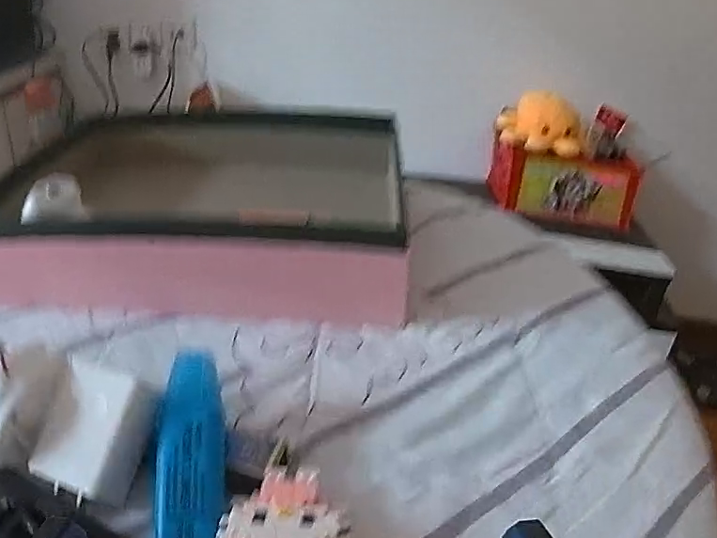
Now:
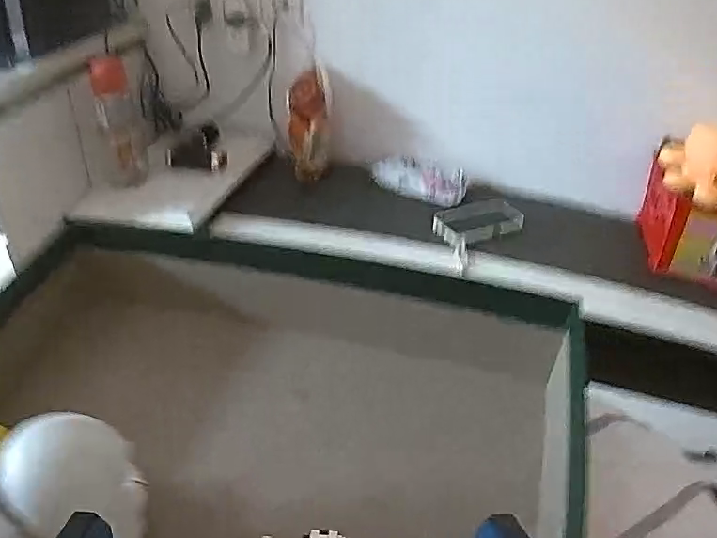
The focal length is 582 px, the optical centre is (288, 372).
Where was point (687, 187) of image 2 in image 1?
[520, 139]
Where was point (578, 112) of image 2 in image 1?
[427, 98]
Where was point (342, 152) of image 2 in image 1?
hidden
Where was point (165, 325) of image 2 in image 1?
[151, 171]
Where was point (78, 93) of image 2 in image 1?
[12, 111]
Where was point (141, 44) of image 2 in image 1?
[58, 74]
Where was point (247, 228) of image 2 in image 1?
hidden
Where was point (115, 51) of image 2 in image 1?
[41, 76]
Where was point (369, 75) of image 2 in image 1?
[253, 87]
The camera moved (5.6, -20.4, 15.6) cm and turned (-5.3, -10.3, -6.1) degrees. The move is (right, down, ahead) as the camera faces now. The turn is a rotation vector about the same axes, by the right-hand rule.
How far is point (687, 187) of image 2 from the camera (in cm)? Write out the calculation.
Match in image 1: (520, 139)
Lens distortion: too large to triangulate
Estimated depth ~ 76.6 cm
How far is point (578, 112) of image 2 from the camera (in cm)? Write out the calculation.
Match in image 1: (427, 98)
Lens distortion: too large to triangulate
Estimated depth ~ 92.1 cm
